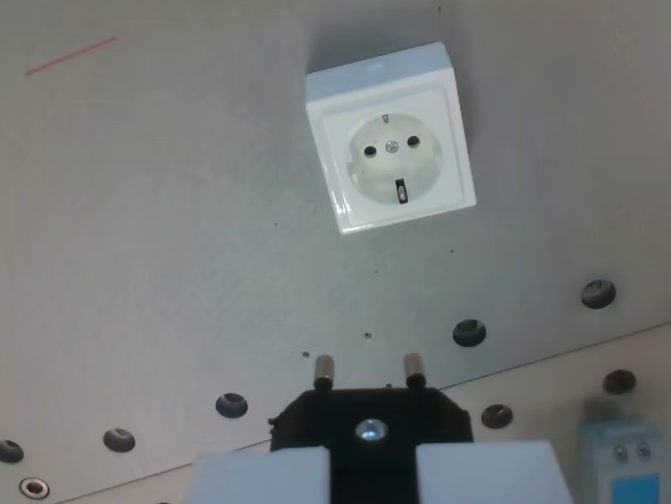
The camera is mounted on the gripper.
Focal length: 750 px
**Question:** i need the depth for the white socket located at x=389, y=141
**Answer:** 32.3 centimetres.

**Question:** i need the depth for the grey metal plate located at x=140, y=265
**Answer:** 38.9 centimetres.

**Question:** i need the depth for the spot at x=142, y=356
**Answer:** 41.4 centimetres.

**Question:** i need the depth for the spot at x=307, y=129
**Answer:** 35.6 centimetres.

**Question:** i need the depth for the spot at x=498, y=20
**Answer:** 33.3 centimetres.

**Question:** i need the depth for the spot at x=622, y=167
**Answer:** 36.4 centimetres.

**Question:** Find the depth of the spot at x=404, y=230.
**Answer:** 38.0 centimetres.

